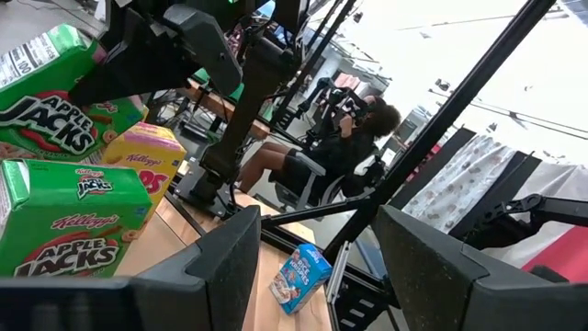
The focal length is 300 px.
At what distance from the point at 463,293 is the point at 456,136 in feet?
13.312

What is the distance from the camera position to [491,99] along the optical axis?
4.246 m

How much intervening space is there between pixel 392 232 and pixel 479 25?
5627 millimetres

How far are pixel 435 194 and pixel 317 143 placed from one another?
2.241 metres

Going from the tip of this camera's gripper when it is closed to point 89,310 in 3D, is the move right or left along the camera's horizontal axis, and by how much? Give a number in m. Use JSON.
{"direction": "left", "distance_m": 0.035}

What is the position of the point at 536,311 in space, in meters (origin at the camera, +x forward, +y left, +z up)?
(0.045, -0.037, -0.022)

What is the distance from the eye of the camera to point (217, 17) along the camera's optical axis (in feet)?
0.747

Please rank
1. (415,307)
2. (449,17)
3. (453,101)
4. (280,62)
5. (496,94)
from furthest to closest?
(449,17) > (496,94) > (453,101) > (280,62) > (415,307)

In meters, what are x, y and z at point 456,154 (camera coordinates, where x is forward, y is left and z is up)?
(3.605, -1.951, 0.170)

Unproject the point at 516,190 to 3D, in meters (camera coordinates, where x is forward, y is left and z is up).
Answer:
(2.736, -2.051, -0.212)

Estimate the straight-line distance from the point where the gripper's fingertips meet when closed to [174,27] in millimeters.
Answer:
145

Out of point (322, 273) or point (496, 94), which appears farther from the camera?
point (496, 94)

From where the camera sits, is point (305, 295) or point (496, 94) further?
point (496, 94)

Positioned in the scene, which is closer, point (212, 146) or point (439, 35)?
point (212, 146)

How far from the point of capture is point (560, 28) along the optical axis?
354.0 cm

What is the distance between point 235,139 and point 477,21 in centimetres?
531.6

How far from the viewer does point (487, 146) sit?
3.280 metres

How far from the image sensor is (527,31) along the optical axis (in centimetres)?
58.3

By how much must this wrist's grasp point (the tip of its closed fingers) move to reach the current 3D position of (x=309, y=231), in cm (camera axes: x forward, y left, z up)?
(83.6, -3.2, -18.1)

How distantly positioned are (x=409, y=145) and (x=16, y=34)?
349.4cm

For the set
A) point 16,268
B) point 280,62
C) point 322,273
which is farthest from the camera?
point 322,273

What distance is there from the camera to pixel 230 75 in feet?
0.640

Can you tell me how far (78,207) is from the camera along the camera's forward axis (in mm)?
170

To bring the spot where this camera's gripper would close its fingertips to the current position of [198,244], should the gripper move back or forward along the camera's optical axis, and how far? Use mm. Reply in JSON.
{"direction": "back", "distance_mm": 37}

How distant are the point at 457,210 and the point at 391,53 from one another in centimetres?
312.2

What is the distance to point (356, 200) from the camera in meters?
0.731

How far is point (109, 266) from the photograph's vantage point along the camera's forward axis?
21.4 centimetres
